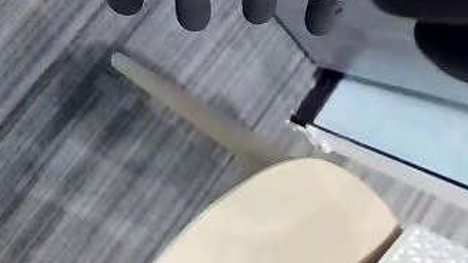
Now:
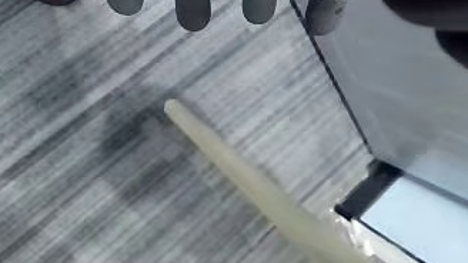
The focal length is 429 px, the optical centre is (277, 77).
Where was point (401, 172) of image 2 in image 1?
[342, 74]
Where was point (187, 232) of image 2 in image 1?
[161, 168]
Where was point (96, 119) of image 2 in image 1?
[50, 86]
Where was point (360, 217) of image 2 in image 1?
[313, 122]
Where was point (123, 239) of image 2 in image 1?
[106, 185]
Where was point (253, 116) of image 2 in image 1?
[197, 55]
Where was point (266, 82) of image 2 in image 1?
hidden
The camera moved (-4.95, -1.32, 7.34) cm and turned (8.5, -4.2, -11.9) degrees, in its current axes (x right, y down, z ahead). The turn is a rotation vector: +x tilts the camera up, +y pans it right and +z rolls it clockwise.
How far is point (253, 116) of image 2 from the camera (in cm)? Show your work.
In image 1: (197, 55)
Lens distortion: small
Without the rotation = (197, 55) rotated by (-8.5, 4.2, 11.9) degrees = (229, 106)
Shift in x = 229 - 253 = -24 px
Pixels from centre = 229 - 277 = -48 px
Depth = (focal length * move right - pixels from centre * move ahead) / shift = (429 * (-4.95) - (-48) * 7.34) / (-24) = (-2123.55 - (-352.32)) / (-24) = -1771.23 / (-24) = 73.8 cm
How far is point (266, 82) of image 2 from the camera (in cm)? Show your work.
In image 1: hidden, so can't triangulate
Depth: about 73.6 cm
